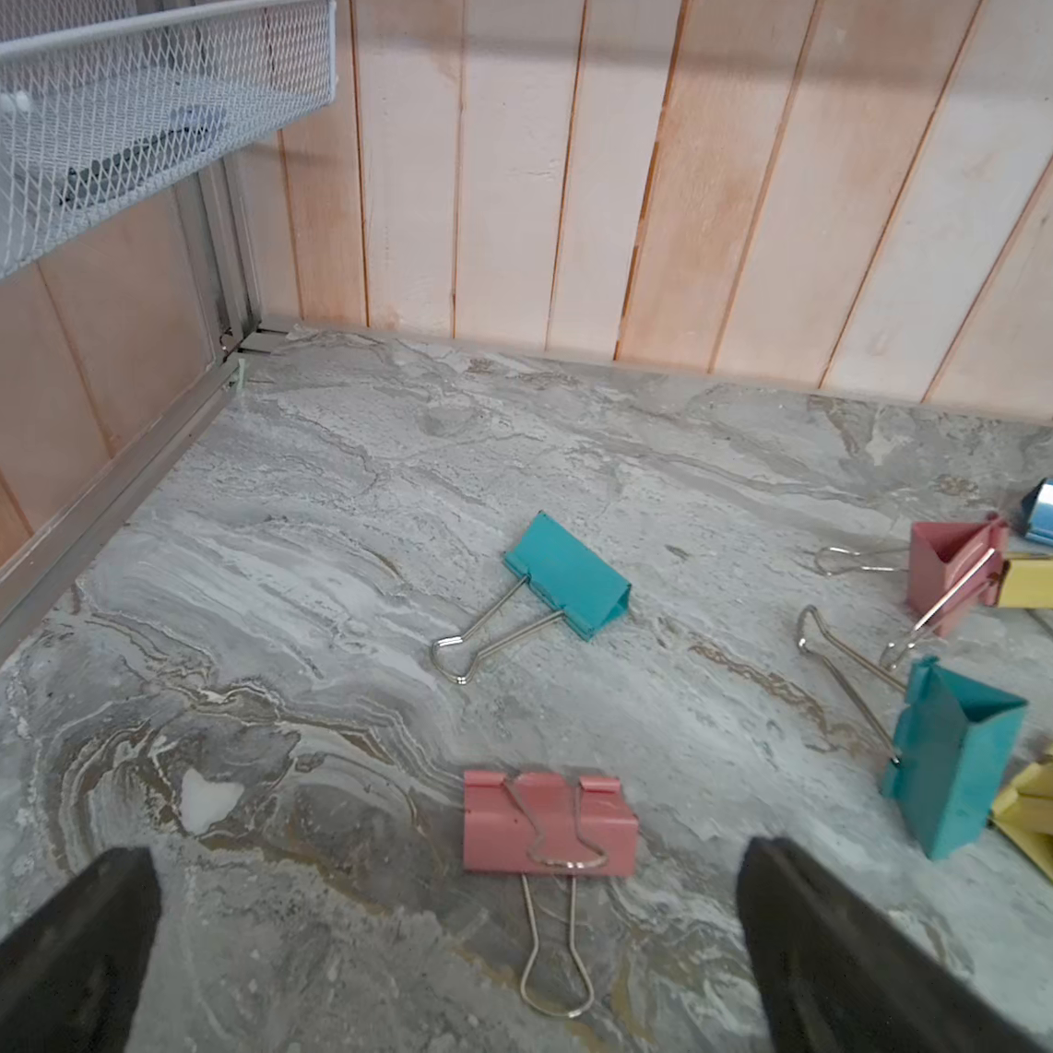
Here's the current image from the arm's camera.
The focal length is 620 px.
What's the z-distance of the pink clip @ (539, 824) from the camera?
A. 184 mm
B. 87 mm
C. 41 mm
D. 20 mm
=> A
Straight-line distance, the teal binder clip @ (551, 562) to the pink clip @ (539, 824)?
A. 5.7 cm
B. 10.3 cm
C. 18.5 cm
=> B
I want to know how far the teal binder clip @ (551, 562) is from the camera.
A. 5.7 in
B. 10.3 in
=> B
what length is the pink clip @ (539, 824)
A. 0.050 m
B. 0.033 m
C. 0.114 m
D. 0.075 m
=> A
